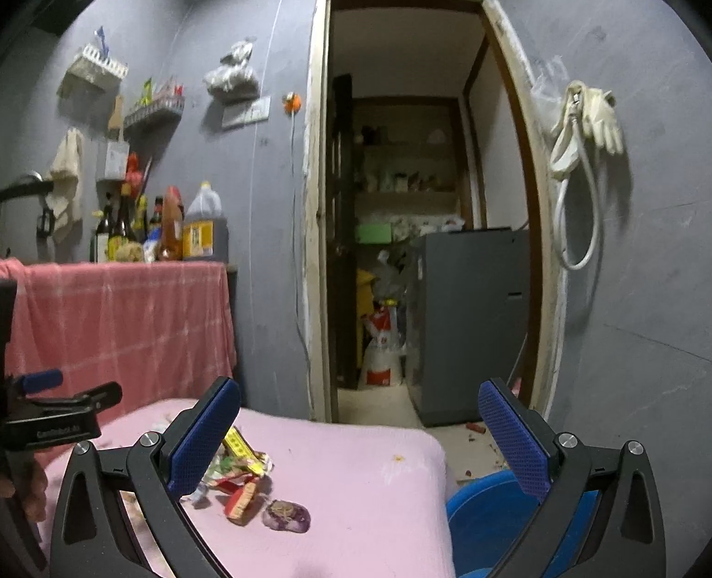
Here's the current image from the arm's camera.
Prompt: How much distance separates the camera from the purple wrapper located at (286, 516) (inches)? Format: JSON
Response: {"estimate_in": 6.9}

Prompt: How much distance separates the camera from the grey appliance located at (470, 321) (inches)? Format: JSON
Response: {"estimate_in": 42.3}

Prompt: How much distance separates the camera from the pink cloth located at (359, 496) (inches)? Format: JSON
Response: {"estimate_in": 8.5}

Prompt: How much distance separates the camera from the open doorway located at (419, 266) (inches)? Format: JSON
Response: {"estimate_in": 46.7}

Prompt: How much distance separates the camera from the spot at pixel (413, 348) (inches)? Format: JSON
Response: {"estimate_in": 53.6}

